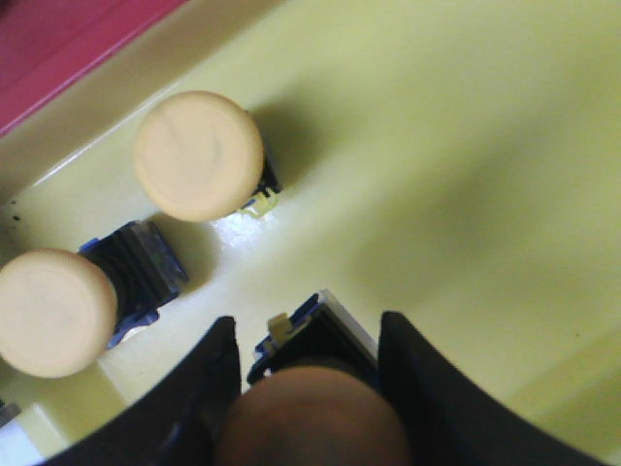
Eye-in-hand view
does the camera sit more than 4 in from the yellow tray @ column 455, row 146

Yes.

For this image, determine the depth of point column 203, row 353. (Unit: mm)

The depth is 93 mm.

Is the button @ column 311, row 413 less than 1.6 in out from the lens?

No.

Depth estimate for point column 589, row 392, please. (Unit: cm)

It's roughly 21.5 cm from the lens.

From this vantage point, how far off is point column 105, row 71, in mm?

190 mm or so.

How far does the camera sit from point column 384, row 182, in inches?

Roughly 8.5 in from the viewpoint.

